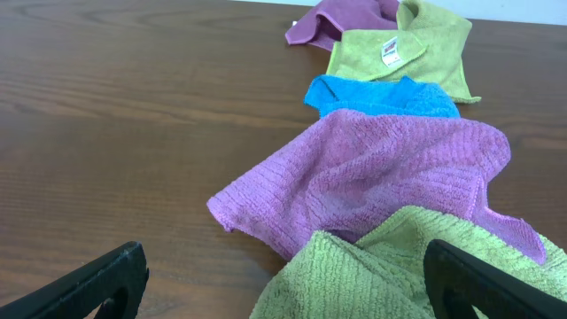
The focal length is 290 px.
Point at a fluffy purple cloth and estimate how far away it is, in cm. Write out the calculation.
Position in the image: (337, 16)
Edges: (295, 25), (396, 25)
Apparent size = 396 - 295 = 101 px
Physical size ~ 14.8 cm
Distance from the camera = focal length * physical size / apparent size = 290 * 14.8 / 101 = 42.5 cm
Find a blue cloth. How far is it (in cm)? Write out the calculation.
Position in the image: (406, 97)
Edges: (306, 96), (448, 96)
Apparent size = 448 - 306 = 142 px
Physical size ~ 15.6 cm
Distance from the camera = focal length * physical size / apparent size = 290 * 15.6 / 142 = 31.9 cm
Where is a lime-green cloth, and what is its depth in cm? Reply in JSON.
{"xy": [345, 280], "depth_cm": 14.2}
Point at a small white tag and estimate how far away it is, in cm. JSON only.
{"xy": [392, 60], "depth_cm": 34.9}
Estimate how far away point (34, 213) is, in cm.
23.5
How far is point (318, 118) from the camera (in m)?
0.330
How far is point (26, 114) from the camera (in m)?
0.310
